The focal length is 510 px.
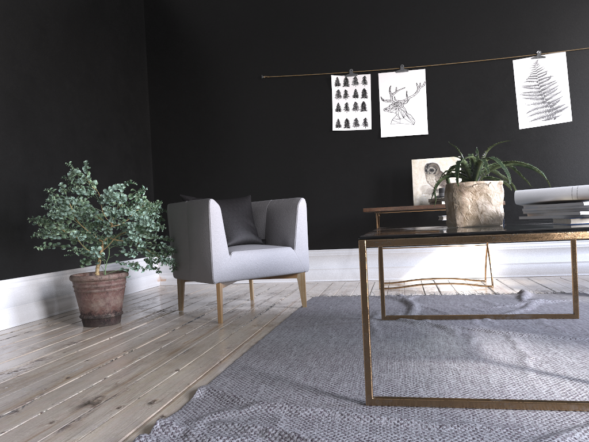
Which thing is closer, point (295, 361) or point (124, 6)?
point (295, 361)

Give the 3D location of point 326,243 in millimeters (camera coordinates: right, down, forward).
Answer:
(335, 129, 5258)

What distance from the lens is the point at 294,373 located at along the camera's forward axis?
2.08m

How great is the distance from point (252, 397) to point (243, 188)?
3825mm

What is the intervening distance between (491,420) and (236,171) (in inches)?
168

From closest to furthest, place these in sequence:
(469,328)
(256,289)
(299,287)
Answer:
1. (469,328)
2. (299,287)
3. (256,289)

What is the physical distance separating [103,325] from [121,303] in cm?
18

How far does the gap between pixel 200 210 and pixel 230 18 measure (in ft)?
9.82

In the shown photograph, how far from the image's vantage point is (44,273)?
3.86m

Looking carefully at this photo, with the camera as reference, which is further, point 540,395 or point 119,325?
point 119,325

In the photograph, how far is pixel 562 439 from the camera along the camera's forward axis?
1.35 meters

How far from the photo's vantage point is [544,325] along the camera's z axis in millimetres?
2726

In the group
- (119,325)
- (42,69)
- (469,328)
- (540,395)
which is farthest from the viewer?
(42,69)

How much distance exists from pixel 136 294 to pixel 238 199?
1.76m

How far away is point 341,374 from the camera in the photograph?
6.69ft

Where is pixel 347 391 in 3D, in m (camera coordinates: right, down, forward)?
(0.19, 0.58, 1.83)

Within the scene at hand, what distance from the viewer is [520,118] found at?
484 cm

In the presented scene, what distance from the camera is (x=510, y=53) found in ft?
15.9

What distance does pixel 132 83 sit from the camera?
5.27 metres

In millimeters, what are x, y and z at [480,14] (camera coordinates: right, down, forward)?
(1780, -2082, 4894)

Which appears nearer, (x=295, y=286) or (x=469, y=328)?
(x=469, y=328)

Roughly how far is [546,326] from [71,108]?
3.88 metres

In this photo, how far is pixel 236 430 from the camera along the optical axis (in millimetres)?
1519
